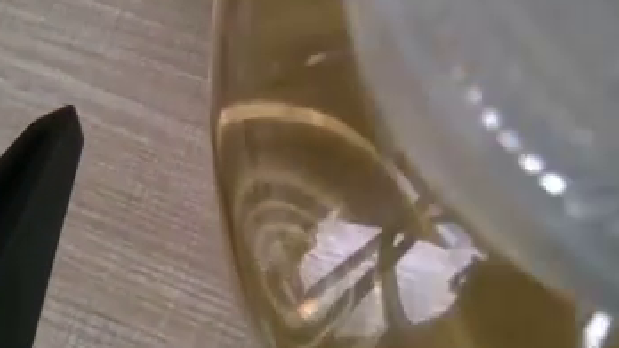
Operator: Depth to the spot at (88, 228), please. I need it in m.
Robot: Maybe 0.174 meters.
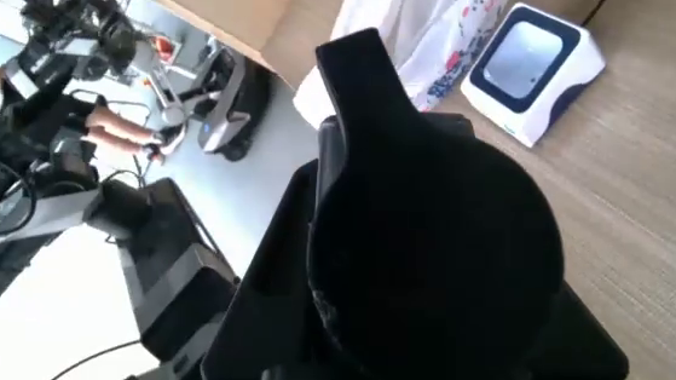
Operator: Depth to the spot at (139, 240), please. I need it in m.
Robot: Maybe 0.605 meters.
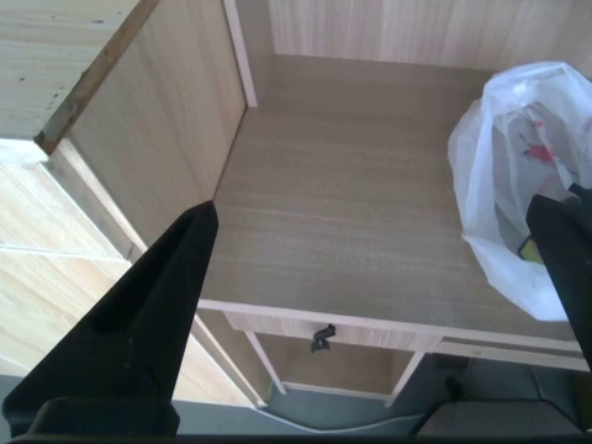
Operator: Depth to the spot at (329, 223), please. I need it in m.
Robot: Maybe 0.517 meters.
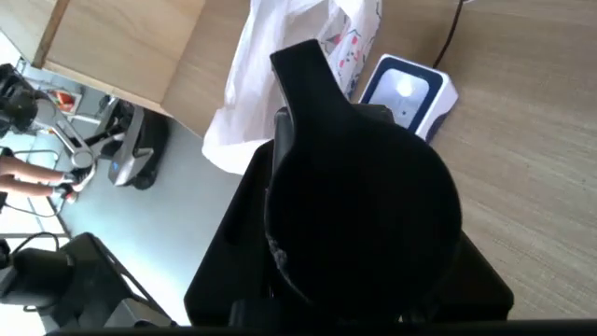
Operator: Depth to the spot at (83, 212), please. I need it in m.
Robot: Maybe 2.324 meters.
